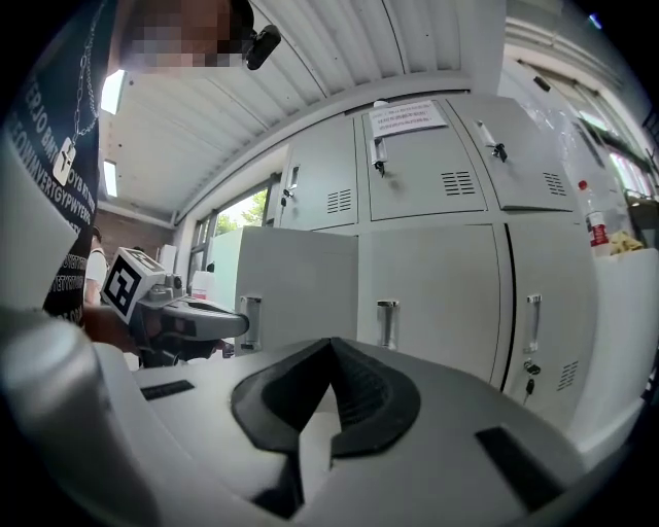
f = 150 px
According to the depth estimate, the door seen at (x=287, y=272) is 32 centimeters from the camera.
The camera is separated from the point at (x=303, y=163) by 50 centimeters.
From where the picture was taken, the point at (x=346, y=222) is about 38 centimeters away.
